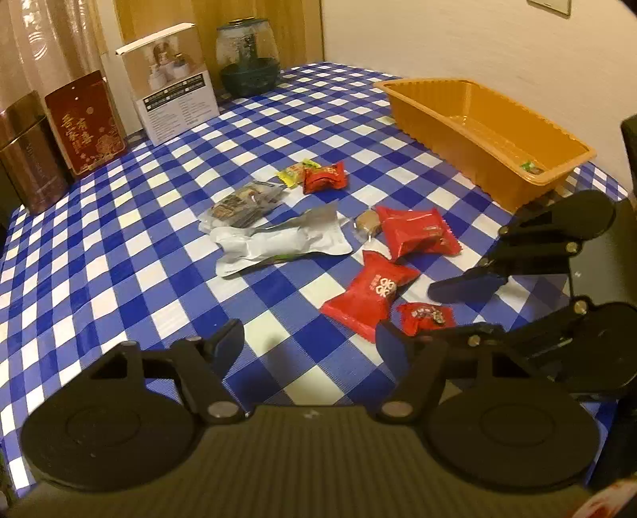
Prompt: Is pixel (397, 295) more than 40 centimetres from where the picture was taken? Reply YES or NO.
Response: NO

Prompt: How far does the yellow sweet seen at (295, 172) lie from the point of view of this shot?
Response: 31.2 centimetres

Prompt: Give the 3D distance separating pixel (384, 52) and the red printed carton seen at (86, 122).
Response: 63.7 centimetres

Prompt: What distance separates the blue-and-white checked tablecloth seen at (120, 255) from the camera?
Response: 26.4 centimetres

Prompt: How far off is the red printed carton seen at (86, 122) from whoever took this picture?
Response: 34.7 centimetres

